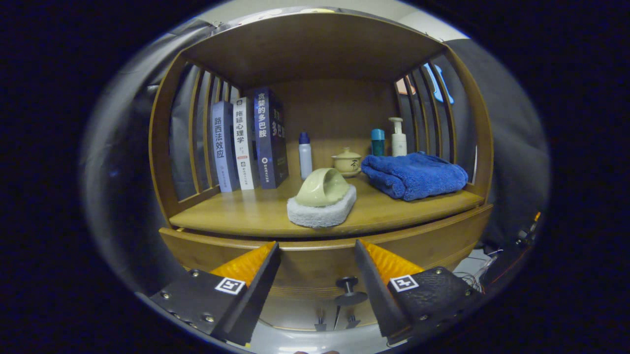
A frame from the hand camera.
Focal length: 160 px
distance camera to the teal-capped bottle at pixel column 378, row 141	398 mm
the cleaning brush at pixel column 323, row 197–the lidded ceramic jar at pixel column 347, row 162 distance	246 mm
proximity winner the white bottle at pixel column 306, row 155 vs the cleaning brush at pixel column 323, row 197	the cleaning brush
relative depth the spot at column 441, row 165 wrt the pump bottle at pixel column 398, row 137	-167 mm
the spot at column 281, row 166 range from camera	401 mm
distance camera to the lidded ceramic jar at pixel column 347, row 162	392 mm
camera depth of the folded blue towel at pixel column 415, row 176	204 mm
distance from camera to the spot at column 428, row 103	289 mm
